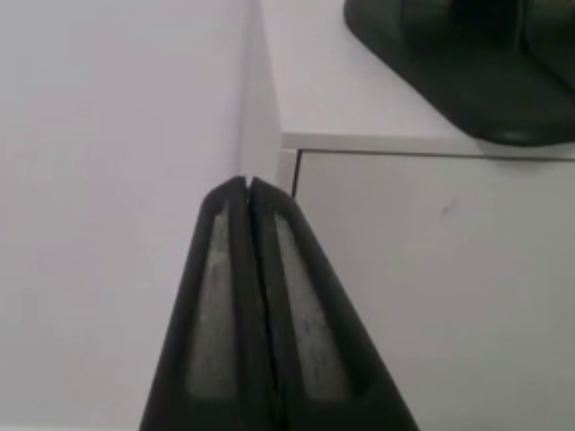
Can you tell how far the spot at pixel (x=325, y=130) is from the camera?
27.6 centimeters from the camera.
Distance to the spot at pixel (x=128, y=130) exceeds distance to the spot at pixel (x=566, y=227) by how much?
The spot at pixel (x=128, y=130) sits 19.8 centimeters further back.
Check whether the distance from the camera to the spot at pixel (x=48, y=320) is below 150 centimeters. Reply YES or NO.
YES
